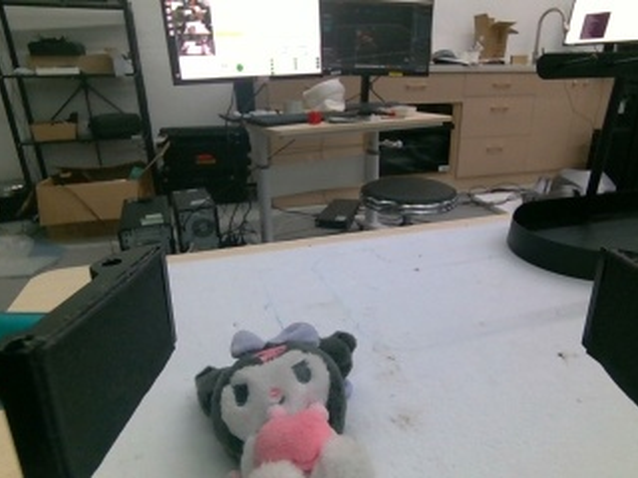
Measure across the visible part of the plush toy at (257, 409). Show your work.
Physical span: about 6.3 cm
Edge pixels: (208, 416), (346, 398)
Apparent span = sqrt((346 - 208)^2 + (416 - 398)^2) = 139 px
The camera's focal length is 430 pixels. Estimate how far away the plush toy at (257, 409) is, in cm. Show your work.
Distance from the camera = focal length * physical span / apparent span = 430 * 6.3 / 139 = 19.5 cm
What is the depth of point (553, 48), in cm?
323.6
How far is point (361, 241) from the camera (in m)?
0.481
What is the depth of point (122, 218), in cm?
148.3
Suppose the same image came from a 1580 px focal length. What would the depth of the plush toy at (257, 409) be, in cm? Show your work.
Distance from the camera = focal length * physical span / apparent span = 1580 * 6.3 / 139 = 71.6 cm
